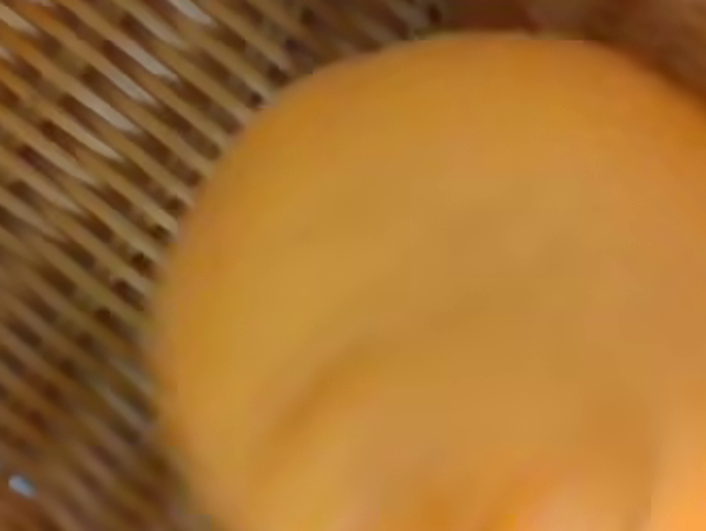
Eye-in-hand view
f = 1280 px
Please report the distance between the lens and the orange at <493, 328>.
A: 0.285 m
B: 0.156 m
Answer: B: 0.156 m
Of the spot at <242, 64> and the spot at <400, 383>, which has the smaller depth?
A: the spot at <400, 383>
B: the spot at <242, 64>
Answer: A: the spot at <400, 383>
I need the actual distance from the spot at <242, 64> to the orange at <493, 328>, not the on-screen one.
A: 0.089 m
B: 0.034 m
C: 0.055 m
Answer: A: 0.089 m
